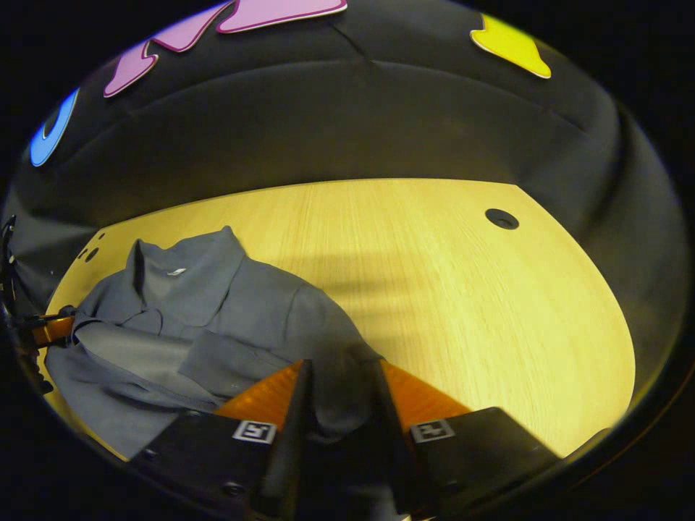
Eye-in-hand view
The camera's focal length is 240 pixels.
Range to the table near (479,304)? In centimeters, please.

It's about 17.3 cm away.

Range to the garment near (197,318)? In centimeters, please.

It's about 17.8 cm away.

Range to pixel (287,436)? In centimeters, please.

It's about 6.3 cm away.

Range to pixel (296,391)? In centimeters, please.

It's about 9.9 cm away.

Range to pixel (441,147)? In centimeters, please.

It's about 29.8 cm away.

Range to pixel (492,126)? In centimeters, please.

It's about 24.8 cm away.

